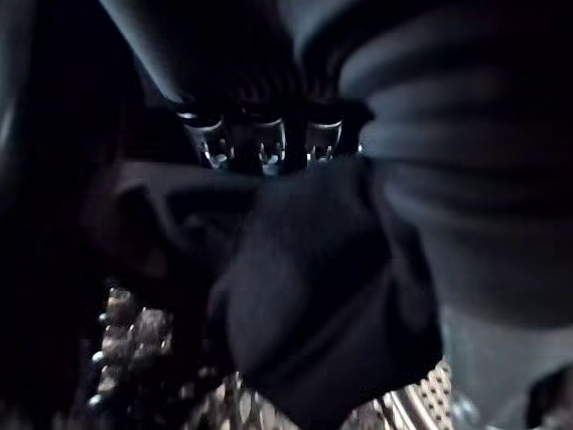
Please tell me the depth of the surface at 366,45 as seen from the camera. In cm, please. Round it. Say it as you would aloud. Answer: seven centimetres
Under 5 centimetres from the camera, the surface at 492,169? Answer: no
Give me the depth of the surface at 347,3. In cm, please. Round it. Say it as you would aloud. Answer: six centimetres
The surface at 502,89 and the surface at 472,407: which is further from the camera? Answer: the surface at 472,407
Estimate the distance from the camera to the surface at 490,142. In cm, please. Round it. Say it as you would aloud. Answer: seven centimetres
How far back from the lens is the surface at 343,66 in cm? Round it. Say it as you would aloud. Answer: eight centimetres
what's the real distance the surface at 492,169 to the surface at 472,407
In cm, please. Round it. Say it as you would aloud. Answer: seven centimetres
